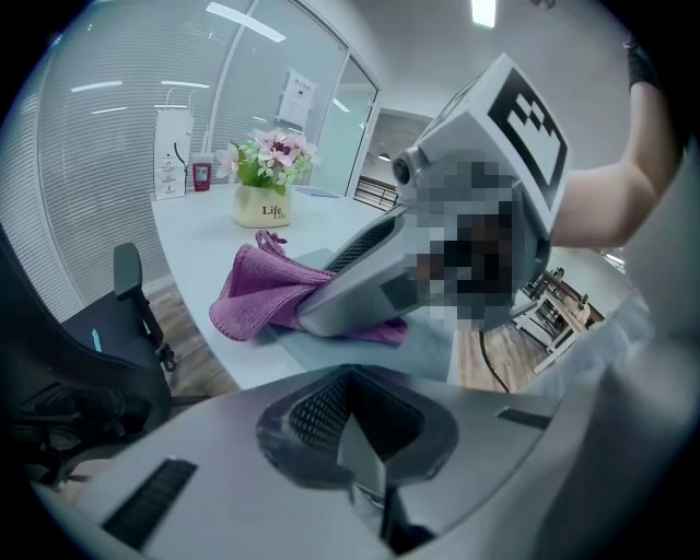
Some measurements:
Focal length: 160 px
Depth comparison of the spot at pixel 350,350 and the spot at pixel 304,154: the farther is the spot at pixel 304,154.
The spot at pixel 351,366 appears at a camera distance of 0.089 metres.
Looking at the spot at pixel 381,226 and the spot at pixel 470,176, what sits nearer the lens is the spot at pixel 470,176.
